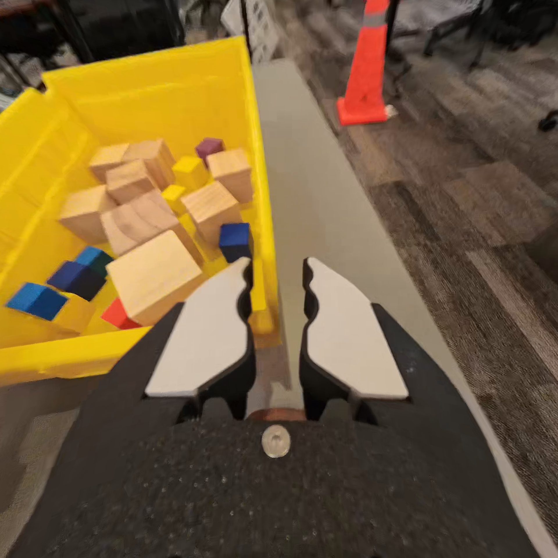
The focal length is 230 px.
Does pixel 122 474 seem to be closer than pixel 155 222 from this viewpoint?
Yes

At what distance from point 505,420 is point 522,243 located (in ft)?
2.332

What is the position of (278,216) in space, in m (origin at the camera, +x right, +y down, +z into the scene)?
(0.000, -0.065, 0.245)

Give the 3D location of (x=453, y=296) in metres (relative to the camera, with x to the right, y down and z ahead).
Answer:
(0.655, 0.066, 0.880)

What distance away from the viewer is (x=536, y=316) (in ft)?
2.658

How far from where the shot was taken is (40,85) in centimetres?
238.9

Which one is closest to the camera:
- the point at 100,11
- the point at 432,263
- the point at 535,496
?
the point at 535,496

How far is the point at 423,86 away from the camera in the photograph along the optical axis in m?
1.699

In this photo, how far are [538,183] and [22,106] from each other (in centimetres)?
175.1

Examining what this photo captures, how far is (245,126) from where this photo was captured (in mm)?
287

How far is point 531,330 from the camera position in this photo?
78.9cm

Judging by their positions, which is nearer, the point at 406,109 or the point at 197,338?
the point at 197,338

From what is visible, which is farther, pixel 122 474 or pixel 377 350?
pixel 377 350

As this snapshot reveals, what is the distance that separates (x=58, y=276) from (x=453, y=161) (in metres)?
1.674

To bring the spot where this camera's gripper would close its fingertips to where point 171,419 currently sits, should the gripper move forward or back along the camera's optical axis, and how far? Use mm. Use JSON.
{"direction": "back", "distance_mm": 87}

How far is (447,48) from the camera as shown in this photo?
1.971m

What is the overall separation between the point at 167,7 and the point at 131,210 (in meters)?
1.688

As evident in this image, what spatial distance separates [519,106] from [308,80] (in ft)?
4.804

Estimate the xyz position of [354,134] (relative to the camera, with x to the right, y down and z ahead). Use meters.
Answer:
(0.480, -0.923, 1.491)

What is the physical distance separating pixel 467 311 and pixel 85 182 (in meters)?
1.091

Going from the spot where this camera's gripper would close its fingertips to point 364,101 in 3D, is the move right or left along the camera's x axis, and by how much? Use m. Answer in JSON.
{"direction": "right", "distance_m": 0.534}

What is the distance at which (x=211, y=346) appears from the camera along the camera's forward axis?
75 millimetres

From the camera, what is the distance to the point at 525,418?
67.2 cm

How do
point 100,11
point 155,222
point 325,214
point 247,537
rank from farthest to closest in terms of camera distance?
1. point 100,11
2. point 325,214
3. point 155,222
4. point 247,537

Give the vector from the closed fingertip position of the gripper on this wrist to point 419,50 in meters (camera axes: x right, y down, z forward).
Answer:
(1.210, -1.959, 1.870)

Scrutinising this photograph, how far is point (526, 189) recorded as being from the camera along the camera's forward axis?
3.616 ft

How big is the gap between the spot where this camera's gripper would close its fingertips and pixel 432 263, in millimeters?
1035
